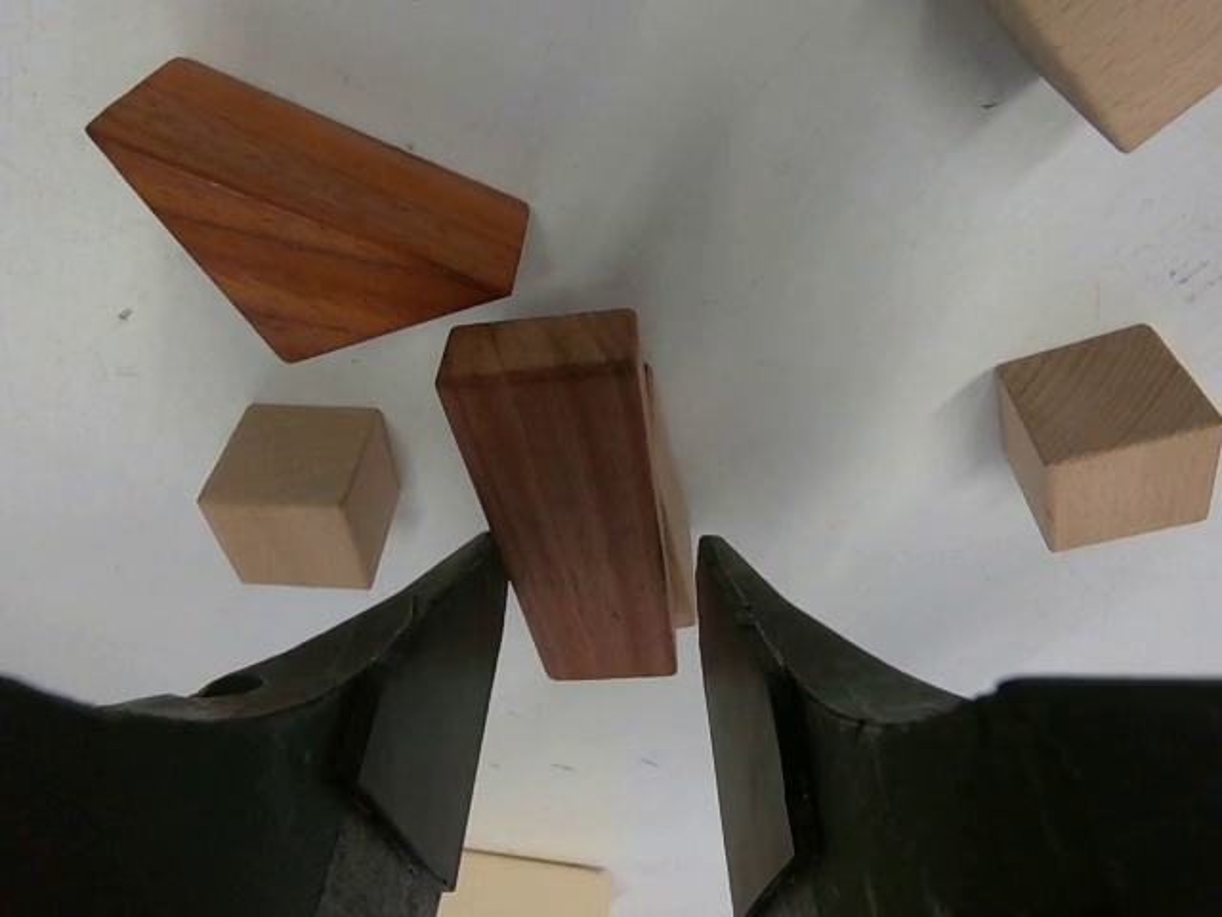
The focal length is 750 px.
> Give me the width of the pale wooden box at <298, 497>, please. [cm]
~4 cm
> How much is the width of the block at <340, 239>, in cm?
~4 cm
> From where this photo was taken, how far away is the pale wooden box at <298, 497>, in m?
~0.15 m
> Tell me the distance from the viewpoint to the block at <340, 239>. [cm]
~11 cm
